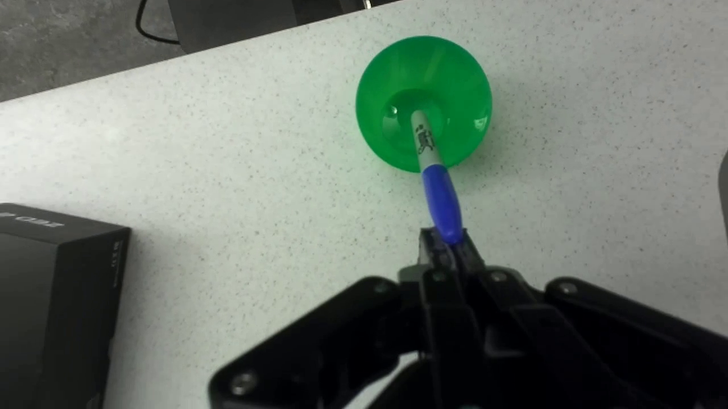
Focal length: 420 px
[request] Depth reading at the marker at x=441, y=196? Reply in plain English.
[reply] Estimated at 0.180 metres.
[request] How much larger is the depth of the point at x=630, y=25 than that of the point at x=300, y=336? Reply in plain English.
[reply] Close to 0.207 metres.
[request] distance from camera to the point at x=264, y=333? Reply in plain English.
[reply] Depth: 0.335 metres.
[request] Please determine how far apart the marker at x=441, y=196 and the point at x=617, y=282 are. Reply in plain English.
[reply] approx 0.228 metres
